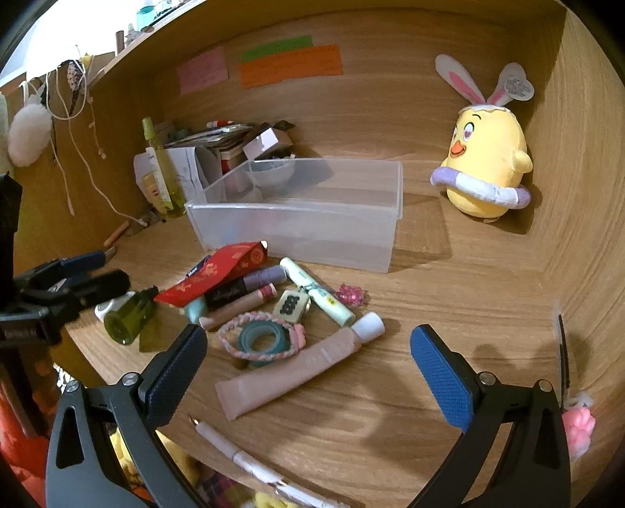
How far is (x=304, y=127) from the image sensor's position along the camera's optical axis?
1.406 feet

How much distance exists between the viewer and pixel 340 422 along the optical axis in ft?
0.466

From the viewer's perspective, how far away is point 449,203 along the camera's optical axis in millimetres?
350

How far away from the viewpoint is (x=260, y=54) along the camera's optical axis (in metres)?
0.340

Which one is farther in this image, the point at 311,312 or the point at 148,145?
the point at 148,145

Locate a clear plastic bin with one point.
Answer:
[301, 227]

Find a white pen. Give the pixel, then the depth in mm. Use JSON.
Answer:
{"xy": [250, 461], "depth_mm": 119}

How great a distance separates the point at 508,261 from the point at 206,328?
36.0 centimetres

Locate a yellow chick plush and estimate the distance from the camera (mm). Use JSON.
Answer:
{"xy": [486, 164], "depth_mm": 229}

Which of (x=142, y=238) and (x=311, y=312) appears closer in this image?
(x=311, y=312)

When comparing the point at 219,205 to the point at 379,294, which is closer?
the point at 379,294

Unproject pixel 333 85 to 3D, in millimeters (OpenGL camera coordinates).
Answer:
(45, 318, -357)

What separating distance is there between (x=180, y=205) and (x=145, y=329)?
0.975 ft

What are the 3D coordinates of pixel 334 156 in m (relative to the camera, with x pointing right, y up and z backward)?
(0.052, 0.207, -0.452)

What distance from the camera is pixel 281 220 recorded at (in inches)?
9.81

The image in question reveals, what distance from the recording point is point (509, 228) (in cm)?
27.8

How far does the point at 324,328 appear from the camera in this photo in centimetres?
20.9

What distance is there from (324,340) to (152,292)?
209 mm

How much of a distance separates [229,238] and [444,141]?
405mm

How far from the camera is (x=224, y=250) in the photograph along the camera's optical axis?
265mm
